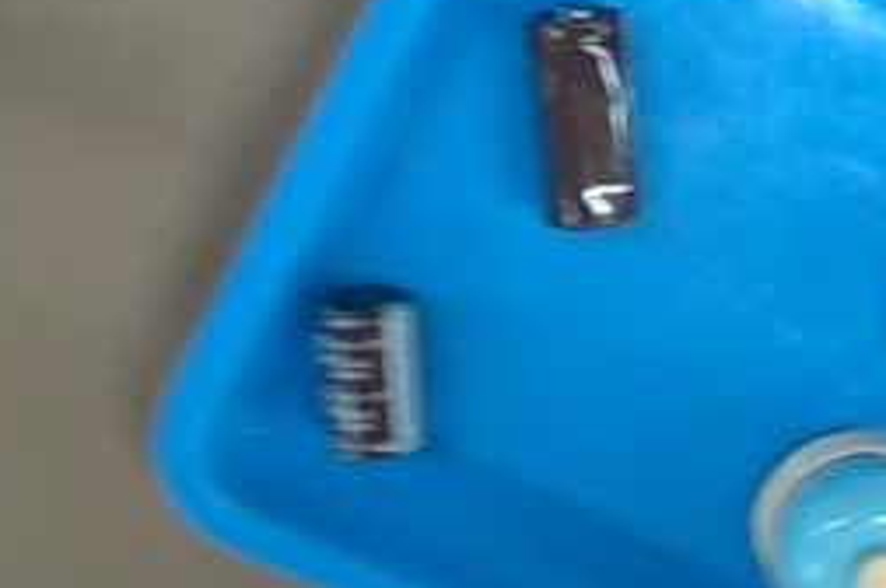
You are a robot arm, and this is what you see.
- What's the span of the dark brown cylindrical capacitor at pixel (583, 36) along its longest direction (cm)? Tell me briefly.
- Around 6.4 cm, longest side.
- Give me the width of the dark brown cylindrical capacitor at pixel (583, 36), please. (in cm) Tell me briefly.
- Around 2.5 cm across.
